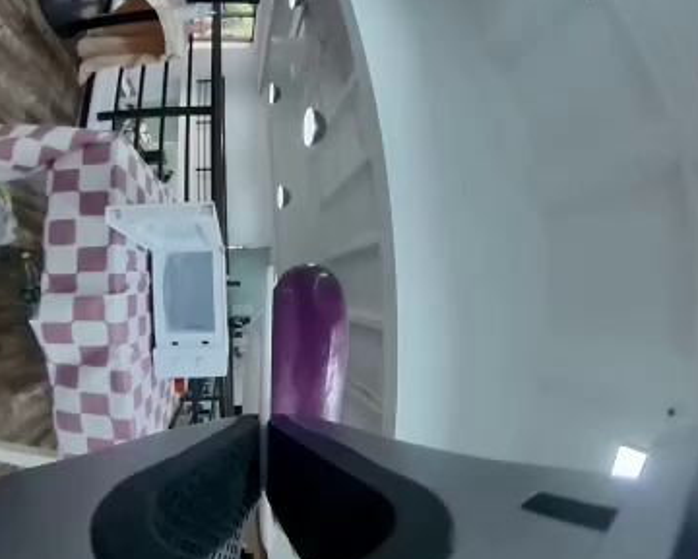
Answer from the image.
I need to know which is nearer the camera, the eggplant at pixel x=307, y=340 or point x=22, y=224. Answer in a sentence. When the eggplant at pixel x=307, y=340 and point x=22, y=224 are compared by distance to the camera, the closer is the eggplant at pixel x=307, y=340.
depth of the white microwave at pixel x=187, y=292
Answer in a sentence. In camera coordinates, the white microwave at pixel x=187, y=292 has a depth of 86.7 cm.
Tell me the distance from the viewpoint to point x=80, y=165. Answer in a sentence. The distance between the camera and point x=80, y=165 comes out to 50.4 cm.
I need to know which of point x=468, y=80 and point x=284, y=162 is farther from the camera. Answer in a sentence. Measured from the camera, the farther of point x=468, y=80 and point x=284, y=162 is point x=284, y=162.
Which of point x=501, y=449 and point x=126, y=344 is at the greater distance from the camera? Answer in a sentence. Checking point x=501, y=449 against point x=126, y=344, the farther from the camera turns out to be point x=501, y=449.
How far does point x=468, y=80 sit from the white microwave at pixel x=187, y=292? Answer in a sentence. As the crow flies, the white microwave at pixel x=187, y=292 to point x=468, y=80 is 306.7 cm.
